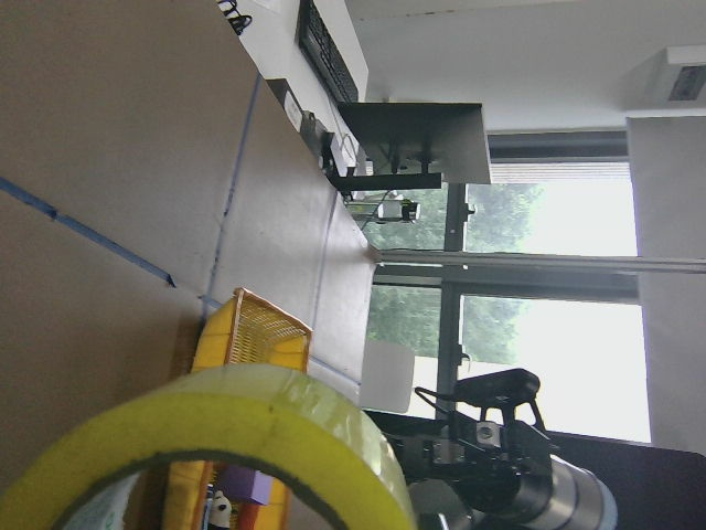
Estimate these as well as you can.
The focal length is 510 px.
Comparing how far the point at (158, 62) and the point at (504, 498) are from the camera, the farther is the point at (158, 62).
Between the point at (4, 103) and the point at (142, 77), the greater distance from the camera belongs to the point at (142, 77).
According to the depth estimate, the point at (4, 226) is 44.6 centimeters from the camera.
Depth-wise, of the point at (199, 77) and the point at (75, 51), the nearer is the point at (75, 51).
